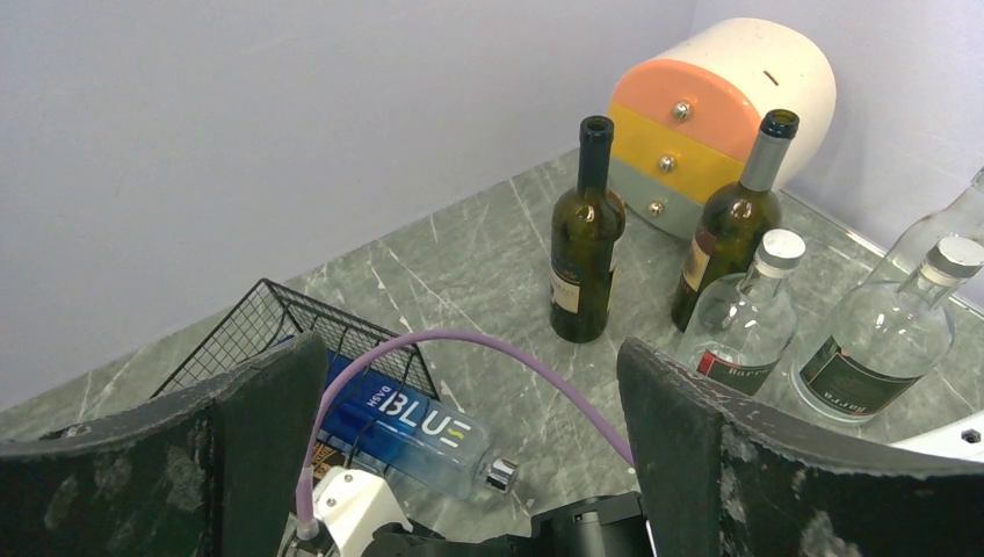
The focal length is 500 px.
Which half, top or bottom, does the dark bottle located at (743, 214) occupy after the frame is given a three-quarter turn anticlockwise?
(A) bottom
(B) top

A

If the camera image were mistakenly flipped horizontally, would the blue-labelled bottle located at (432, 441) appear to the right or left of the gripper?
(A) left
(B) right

B

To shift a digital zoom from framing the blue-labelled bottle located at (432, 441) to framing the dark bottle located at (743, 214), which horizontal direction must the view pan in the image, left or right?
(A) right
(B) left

A

